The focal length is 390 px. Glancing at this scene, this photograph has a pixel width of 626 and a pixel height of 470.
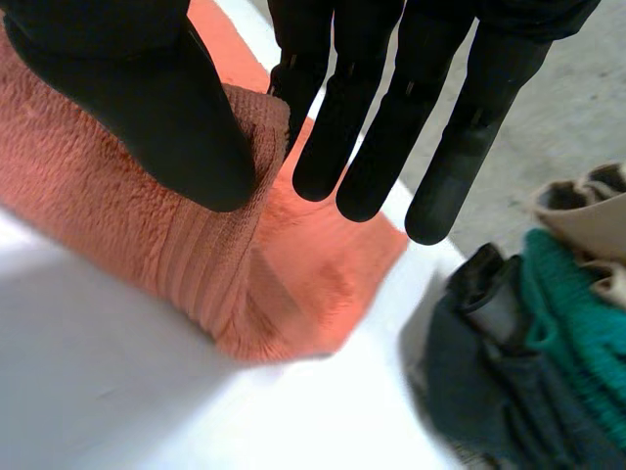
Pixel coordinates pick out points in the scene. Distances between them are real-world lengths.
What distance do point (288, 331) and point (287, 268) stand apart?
47mm

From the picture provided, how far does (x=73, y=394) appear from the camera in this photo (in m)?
0.119

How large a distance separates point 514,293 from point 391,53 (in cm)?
46.1

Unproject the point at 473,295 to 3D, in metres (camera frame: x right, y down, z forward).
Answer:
(0.113, 0.043, 0.263)

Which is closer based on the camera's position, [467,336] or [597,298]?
[597,298]

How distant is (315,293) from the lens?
0.243 metres

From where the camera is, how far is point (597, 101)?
498 mm

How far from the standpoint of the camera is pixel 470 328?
0.768ft

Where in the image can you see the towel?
[97, 196]

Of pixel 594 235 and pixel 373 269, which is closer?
pixel 594 235

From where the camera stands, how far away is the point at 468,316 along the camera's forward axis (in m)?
0.239

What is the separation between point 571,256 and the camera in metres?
0.228

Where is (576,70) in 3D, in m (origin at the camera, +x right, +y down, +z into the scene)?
(0.349, -0.212, 0.499)

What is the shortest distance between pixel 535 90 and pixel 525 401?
0.478 m

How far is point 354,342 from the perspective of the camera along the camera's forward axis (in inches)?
9.47

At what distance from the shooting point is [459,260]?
56.8cm

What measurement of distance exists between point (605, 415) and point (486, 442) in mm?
59

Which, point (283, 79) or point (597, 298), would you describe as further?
point (597, 298)
